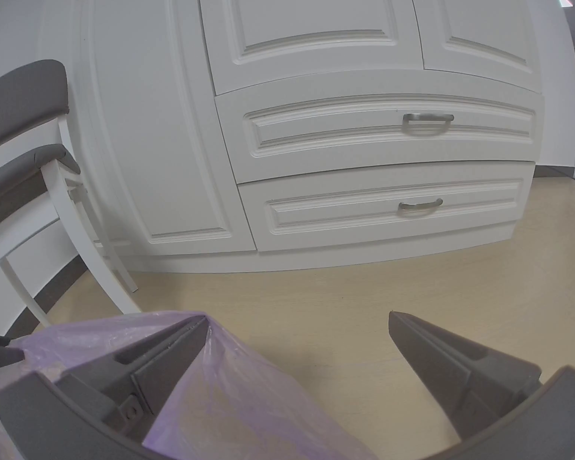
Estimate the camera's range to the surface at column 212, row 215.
0.453 meters
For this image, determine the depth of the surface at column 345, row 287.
0.442 meters
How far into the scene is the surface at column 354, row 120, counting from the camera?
0.304 meters
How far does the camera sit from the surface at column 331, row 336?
0.345 meters
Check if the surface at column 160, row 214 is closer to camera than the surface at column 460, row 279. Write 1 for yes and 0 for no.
0
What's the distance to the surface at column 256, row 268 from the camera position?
0.542 meters
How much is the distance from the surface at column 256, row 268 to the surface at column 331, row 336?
0.278 meters
